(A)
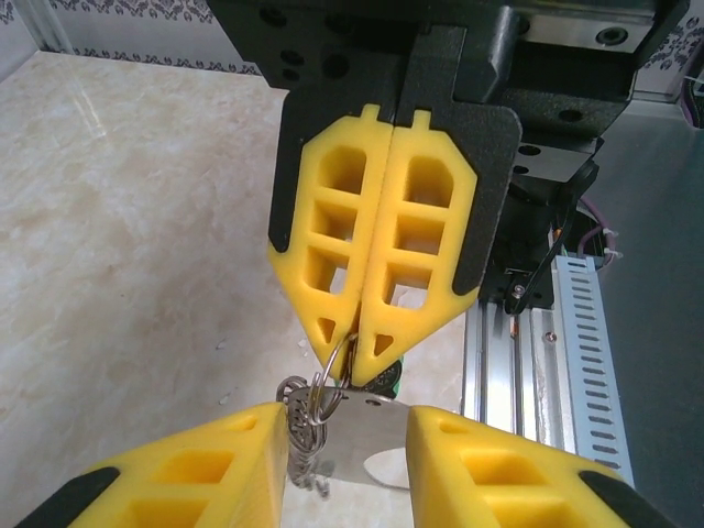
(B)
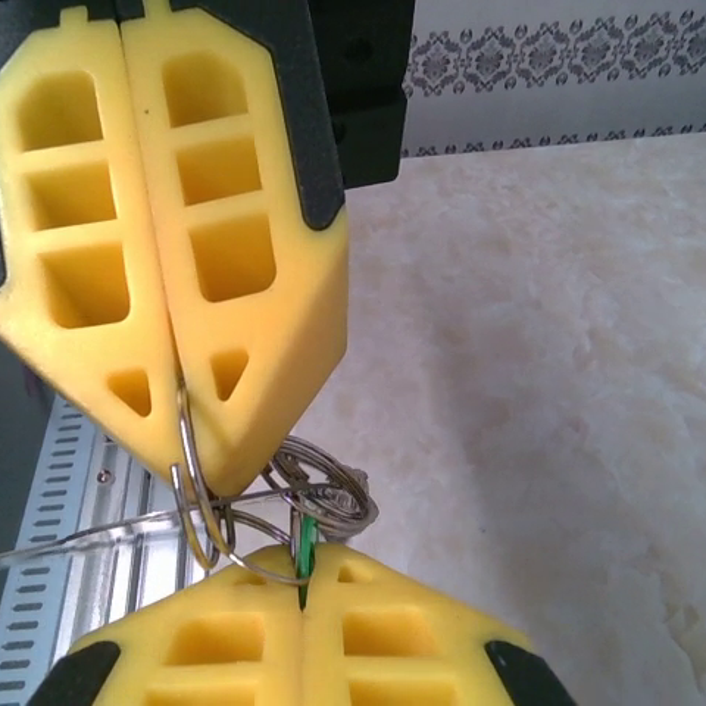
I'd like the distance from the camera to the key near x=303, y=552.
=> 8 centimetres
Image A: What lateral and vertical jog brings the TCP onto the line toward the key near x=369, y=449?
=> right: 1 centimetre and down: 3 centimetres
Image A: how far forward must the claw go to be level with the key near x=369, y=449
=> 2 centimetres
